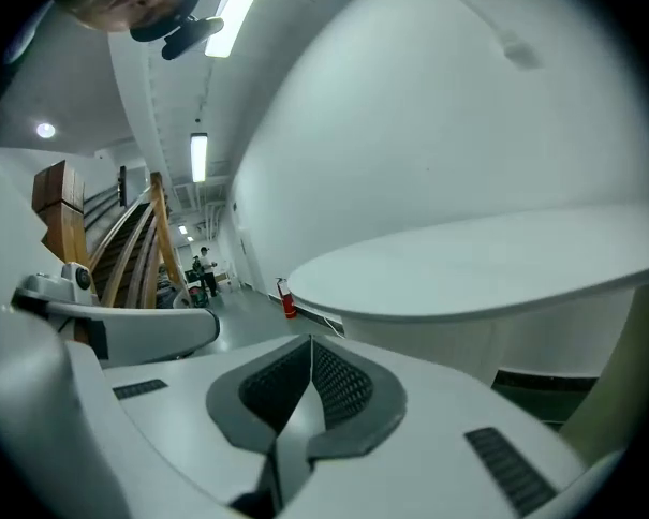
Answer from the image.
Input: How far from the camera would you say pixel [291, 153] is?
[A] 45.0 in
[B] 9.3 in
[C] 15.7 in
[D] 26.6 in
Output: [A] 45.0 in
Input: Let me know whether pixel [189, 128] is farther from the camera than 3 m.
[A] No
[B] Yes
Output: [A] No
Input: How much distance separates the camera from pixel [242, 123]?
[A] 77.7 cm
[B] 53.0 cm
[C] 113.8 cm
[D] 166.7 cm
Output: [D] 166.7 cm
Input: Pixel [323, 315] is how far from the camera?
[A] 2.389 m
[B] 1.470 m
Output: [B] 1.470 m
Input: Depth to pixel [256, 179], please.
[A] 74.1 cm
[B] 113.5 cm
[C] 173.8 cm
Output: [C] 173.8 cm
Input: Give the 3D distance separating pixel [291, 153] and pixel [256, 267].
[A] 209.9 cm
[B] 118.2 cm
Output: [A] 209.9 cm
